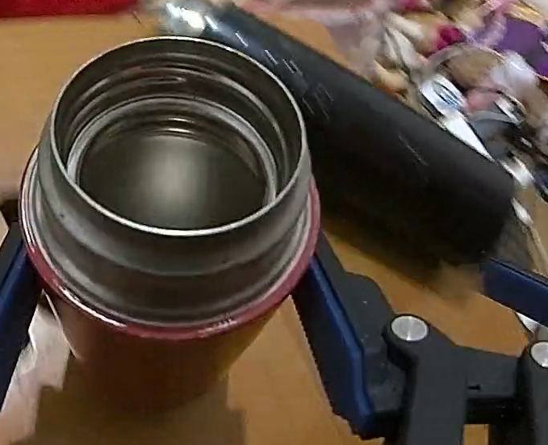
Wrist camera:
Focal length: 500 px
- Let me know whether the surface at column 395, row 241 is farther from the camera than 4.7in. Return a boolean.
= True
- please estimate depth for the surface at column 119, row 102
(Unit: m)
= 0.104
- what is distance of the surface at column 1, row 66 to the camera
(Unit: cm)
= 22.7
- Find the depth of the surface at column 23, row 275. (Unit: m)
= 0.091
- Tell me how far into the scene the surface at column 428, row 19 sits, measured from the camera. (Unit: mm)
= 745
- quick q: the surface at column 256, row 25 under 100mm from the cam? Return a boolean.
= False
